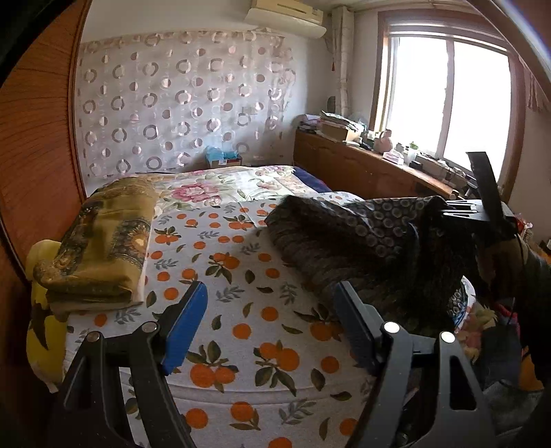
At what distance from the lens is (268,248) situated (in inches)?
13.11

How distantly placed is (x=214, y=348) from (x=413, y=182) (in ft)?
4.751

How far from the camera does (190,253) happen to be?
1.000 ft

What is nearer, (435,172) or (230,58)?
(435,172)

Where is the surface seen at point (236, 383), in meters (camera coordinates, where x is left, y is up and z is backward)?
(0.031, -0.139, -0.160)

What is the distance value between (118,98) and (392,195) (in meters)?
2.334

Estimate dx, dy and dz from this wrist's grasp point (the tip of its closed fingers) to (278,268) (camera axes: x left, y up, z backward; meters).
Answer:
(-0.012, -0.016, -0.170)

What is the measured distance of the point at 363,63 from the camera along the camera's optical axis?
143.0 centimetres

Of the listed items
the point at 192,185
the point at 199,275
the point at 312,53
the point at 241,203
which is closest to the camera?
the point at 199,275

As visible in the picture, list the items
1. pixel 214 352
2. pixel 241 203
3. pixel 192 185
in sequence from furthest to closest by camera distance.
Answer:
pixel 192 185, pixel 241 203, pixel 214 352

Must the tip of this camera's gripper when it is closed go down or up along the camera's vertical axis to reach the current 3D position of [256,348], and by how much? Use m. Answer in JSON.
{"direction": "down", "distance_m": 0.083}

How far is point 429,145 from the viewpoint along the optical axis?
128.4cm

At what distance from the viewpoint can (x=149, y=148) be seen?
159.2 centimetres

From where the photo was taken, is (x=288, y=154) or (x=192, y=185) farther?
(x=288, y=154)

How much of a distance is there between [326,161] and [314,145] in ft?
0.760

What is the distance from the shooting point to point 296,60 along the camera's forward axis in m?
1.638

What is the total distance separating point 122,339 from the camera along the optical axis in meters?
0.064

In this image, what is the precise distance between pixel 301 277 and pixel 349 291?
0.193m

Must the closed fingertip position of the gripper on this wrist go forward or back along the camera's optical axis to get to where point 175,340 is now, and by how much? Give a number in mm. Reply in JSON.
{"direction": "back", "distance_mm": 59}

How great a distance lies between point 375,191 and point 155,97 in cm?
196.8

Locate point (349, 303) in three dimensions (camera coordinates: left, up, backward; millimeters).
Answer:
(-37, -33, -92)

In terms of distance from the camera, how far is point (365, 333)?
7.2 centimetres

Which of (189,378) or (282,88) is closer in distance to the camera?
(189,378)

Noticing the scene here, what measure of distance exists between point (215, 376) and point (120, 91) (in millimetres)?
2069

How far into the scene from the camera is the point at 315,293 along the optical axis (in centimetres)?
26.6

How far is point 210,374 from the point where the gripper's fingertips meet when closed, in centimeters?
11.8

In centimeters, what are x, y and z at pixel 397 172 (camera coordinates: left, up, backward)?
(-86.9, 41.0, -123.0)
